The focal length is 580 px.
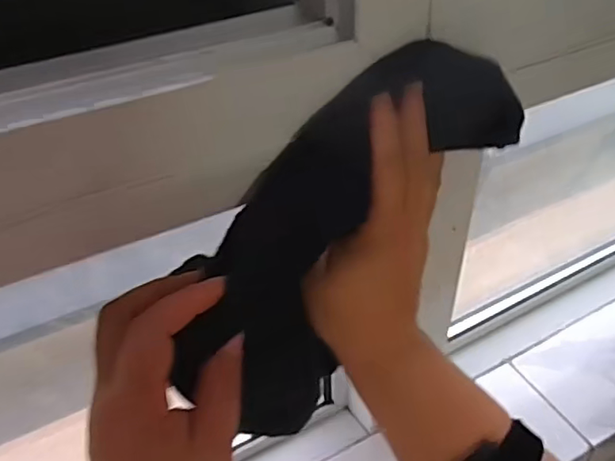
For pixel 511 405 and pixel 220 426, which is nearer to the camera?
pixel 220 426

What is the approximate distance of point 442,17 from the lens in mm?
321

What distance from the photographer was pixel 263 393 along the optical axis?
34.8 centimetres

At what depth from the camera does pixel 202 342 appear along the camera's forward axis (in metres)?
0.322

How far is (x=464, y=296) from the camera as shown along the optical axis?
31.35 inches

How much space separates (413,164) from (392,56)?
2.43 inches

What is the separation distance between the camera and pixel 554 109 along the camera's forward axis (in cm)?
96.9

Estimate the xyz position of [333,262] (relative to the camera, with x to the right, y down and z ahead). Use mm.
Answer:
(14, 17, 314)

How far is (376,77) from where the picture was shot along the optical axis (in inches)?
12.71

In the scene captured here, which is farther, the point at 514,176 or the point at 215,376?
the point at 514,176

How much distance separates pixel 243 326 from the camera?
33.4 centimetres

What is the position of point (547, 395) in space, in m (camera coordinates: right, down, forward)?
(0.264, 0.182, 0.629)

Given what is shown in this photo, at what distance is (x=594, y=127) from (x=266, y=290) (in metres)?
0.831

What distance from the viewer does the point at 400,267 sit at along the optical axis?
0.320m

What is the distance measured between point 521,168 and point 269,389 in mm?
808

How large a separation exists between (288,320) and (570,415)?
1.365 feet

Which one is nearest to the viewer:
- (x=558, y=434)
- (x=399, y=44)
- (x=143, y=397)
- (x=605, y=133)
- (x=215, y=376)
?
(x=143, y=397)

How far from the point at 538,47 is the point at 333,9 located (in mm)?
137

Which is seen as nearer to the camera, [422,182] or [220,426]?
[220,426]

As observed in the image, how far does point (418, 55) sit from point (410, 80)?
1.4 centimetres

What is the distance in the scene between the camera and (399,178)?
31.5 cm

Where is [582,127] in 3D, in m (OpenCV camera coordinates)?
(0.467, -0.176, 0.971)

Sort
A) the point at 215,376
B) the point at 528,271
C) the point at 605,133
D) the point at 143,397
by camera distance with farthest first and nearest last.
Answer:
1. the point at 605,133
2. the point at 528,271
3. the point at 215,376
4. the point at 143,397
